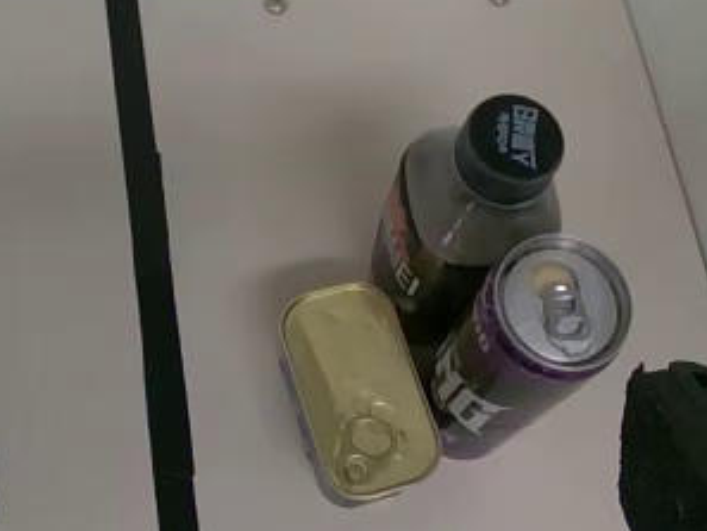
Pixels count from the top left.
**If the image were mirrored left to right before planning, on which side, left or right, would the black tape appear?**
right

**If objects in the photo were listed from top to bottom, which of the black tape or the black-capped dark bottle near (x=443, y=239) would come later?**
the black tape

**To give the black-capped dark bottle near (x=443, y=239) more sideways clearance from the black tape, which way should the black-capped dark bottle near (x=443, y=239) be slid in the image, right or left?**
right

**If the image were displayed upside down on a monitor, which of the black-capped dark bottle near (x=443, y=239) or the black tape would a viewer see further down the screen?**
the black-capped dark bottle

